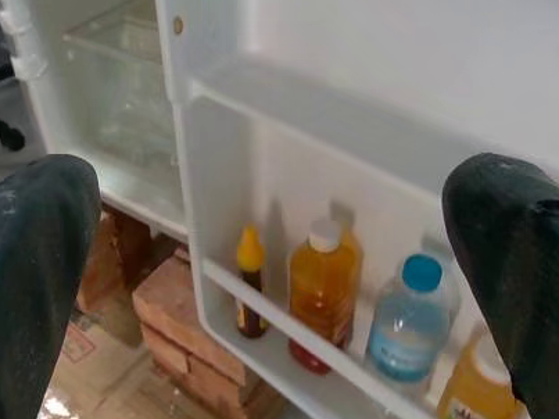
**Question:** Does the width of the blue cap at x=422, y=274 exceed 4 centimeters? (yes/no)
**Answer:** No.

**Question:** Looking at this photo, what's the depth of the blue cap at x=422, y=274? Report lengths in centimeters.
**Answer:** 44.7 centimeters, roughly.

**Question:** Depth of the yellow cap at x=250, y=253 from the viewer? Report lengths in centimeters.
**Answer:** Roughly 58.5 centimeters.

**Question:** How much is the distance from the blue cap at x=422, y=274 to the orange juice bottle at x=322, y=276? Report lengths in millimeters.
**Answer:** Somewhere around 106 millimeters.

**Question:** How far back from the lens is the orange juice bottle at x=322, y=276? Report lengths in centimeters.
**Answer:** 52.6 centimeters, roughly.

